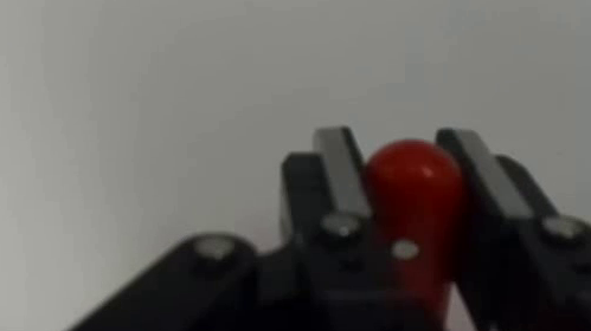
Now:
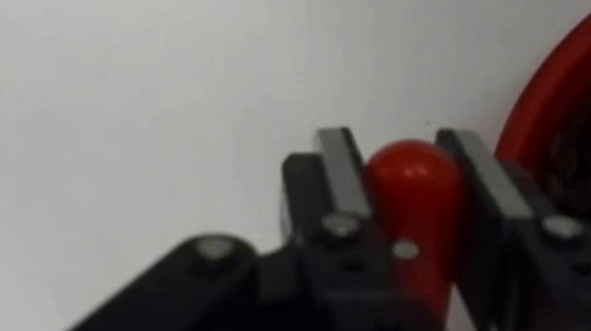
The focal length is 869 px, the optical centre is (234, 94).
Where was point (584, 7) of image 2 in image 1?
hidden
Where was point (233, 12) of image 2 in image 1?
out of view
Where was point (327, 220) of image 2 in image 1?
on the gripper
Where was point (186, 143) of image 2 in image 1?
out of view
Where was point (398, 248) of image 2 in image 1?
on the gripper
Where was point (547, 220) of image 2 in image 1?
on the gripper
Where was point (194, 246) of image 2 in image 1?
on the gripper
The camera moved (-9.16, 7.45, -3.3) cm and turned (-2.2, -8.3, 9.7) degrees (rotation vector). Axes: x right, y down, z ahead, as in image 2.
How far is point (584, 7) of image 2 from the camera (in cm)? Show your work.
Same point in image 1: hidden, so can't triangulate
Depth by eye ≈ 27.9 cm
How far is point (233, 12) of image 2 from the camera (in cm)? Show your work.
Same point in image 1: out of view, so can't triangulate
Depth by eye ≈ 31.3 cm
